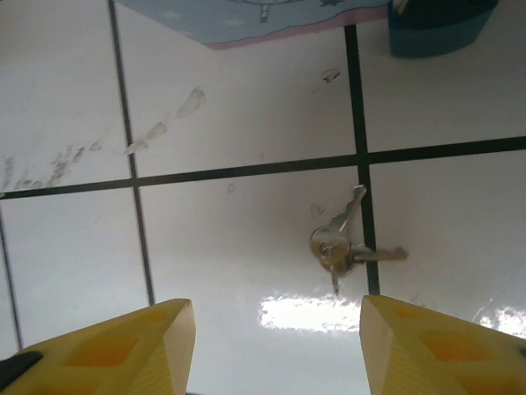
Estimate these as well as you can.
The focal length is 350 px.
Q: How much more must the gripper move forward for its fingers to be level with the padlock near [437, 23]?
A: 1.0 inches
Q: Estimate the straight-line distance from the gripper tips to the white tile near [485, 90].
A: 3.6 inches
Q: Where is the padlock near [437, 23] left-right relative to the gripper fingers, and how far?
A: right 1.6 inches
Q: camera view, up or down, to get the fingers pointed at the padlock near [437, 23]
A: up
